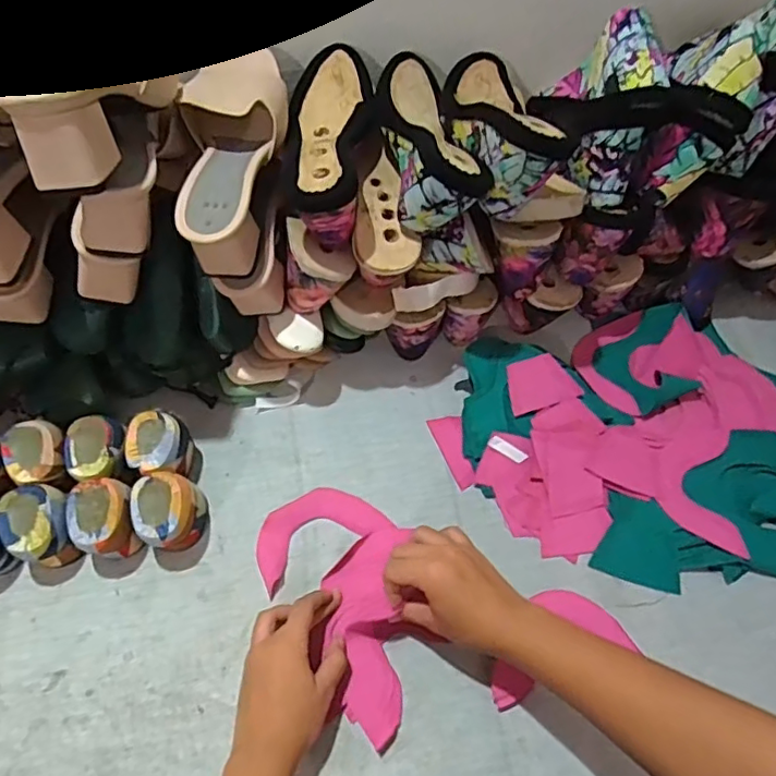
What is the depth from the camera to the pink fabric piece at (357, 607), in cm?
53.9
